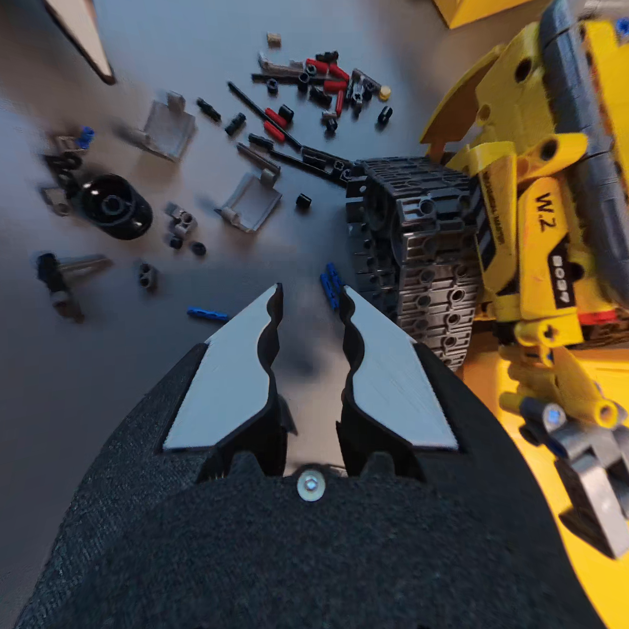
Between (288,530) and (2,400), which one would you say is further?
(2,400)

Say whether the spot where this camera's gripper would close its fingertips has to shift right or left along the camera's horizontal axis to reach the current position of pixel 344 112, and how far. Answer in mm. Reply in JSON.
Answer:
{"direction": "right", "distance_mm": 22}

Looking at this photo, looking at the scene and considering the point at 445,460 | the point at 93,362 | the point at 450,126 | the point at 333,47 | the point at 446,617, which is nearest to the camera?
the point at 446,617

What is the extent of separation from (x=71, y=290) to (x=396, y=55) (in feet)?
0.91

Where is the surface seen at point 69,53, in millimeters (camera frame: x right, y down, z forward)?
(-157, -167, 169)

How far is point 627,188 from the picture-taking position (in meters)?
0.07

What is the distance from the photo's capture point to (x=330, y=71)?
189mm

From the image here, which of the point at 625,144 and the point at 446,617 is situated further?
the point at 625,144

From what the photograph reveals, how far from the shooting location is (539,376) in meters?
0.09

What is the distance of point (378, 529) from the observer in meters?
0.05

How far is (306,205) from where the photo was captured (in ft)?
0.57

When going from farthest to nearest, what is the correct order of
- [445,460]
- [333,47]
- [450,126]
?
[333,47] > [450,126] > [445,460]

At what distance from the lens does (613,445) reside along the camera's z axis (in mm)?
78

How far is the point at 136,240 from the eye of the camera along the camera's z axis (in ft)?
0.54

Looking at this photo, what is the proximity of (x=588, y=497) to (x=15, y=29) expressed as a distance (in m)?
0.37

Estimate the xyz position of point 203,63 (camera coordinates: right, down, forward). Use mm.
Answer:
(-75, -171, 180)

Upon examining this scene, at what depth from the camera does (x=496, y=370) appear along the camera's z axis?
0.419 ft

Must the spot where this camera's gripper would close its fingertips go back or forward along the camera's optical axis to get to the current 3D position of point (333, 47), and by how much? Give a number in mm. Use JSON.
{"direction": "forward", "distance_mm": 40}

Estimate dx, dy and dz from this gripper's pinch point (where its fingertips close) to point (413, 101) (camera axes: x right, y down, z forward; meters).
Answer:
(0.074, -0.144, 0.044)

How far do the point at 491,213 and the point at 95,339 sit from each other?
0.20 metres

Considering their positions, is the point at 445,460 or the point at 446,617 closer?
the point at 446,617

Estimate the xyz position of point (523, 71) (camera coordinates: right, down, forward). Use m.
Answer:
(0.068, -0.079, 0.086)

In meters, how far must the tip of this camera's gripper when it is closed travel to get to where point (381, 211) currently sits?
0.06

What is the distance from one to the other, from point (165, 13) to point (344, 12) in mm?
127

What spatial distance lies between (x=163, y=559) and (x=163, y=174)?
0.20m

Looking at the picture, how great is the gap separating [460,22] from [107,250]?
1.001 feet

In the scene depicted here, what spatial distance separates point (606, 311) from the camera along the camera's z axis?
73mm
